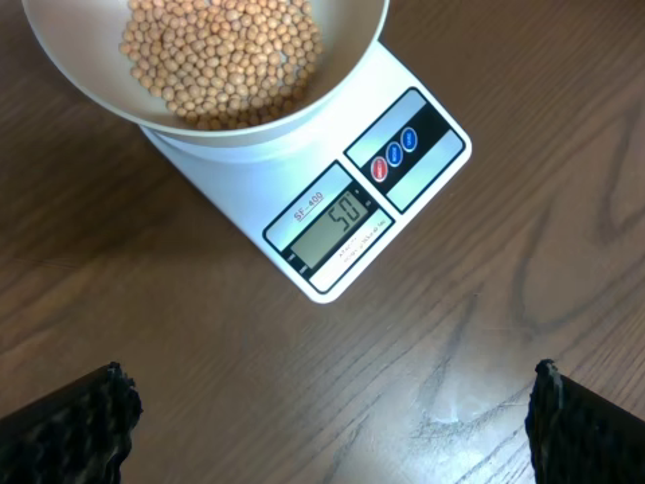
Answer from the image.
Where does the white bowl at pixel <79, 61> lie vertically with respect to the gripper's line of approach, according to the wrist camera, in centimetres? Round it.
Jog 6 cm up.

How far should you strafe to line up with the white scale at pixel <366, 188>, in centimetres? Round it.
Around 2 cm to the right.

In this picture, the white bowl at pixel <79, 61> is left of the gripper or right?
Left!

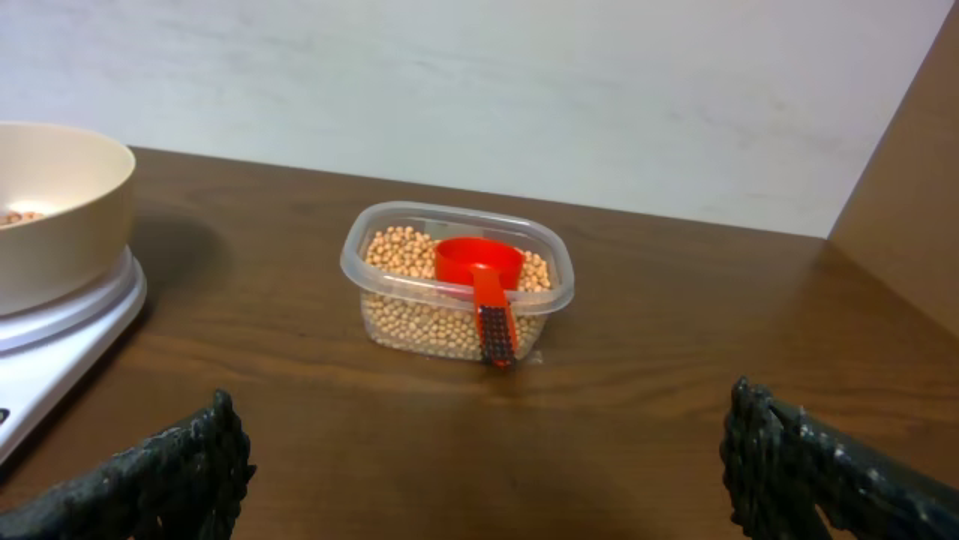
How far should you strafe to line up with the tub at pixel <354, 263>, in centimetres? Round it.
Around 8 cm to the left.

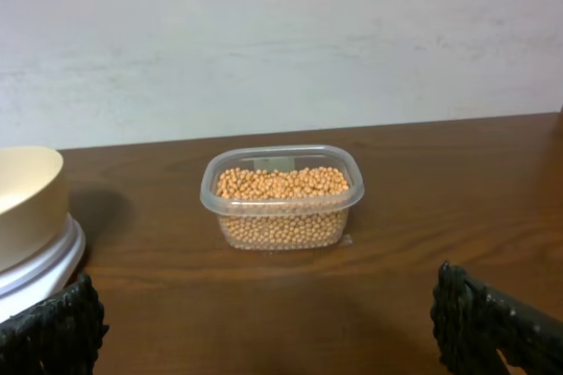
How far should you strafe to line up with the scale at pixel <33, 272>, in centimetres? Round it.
Around 21 cm to the left.

